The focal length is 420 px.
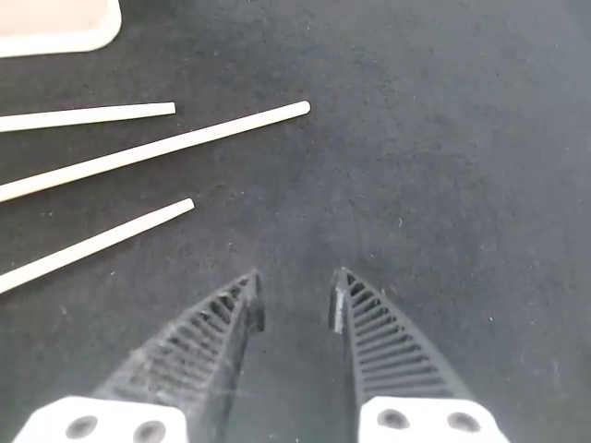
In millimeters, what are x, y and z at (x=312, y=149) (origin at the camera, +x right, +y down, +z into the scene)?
(10, -30, 191)

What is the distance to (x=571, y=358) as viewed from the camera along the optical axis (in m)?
0.18

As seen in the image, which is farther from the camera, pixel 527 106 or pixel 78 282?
pixel 527 106

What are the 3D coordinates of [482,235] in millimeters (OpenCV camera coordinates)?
(88, 9, 193)

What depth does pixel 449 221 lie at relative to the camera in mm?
192

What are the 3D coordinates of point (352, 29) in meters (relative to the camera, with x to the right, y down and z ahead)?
(0.031, -0.094, 0.212)

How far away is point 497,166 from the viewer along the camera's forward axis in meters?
0.20

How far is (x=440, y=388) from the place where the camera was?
0.09m

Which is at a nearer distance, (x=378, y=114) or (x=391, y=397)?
(x=391, y=397)

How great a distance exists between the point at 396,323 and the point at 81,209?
0.13 metres

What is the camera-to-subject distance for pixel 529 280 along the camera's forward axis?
0.19 meters

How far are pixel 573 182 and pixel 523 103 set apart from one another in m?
0.05

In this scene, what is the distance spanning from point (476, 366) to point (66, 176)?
18.5 centimetres

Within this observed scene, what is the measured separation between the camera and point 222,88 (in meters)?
0.19

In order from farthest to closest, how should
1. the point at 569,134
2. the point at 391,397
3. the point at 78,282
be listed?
the point at 569,134, the point at 78,282, the point at 391,397

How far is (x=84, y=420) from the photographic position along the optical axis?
0.243ft

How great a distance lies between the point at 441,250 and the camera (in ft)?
0.62

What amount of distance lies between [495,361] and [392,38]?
16.0 cm

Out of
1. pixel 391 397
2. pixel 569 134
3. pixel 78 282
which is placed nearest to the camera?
pixel 391 397

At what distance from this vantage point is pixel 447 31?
22.2 cm

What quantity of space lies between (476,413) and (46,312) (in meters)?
0.14

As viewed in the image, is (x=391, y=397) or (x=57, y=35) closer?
(x=391, y=397)
